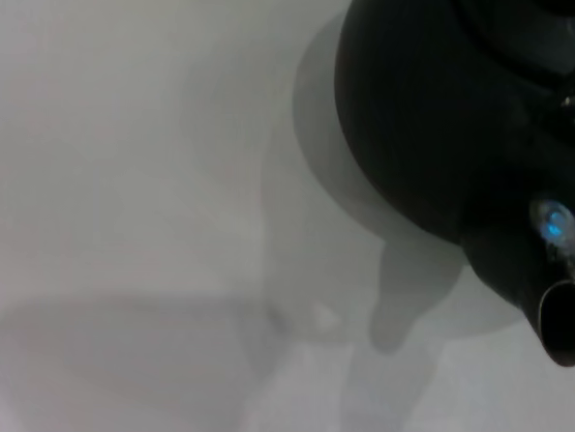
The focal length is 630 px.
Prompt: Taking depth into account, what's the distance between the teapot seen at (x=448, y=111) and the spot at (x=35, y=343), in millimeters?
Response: Roughly 167 mm in a straight line.

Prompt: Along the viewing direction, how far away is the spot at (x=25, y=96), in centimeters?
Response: Somewhere near 27.3 cm.

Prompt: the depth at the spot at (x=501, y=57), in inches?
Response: Roughly 7.0 in.

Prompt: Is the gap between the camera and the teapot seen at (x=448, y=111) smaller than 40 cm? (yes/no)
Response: Yes

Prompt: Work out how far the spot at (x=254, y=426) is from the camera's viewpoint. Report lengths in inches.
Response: About 8.8 in from the camera.

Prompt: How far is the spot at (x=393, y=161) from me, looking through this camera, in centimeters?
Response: Estimated at 20.9 cm.

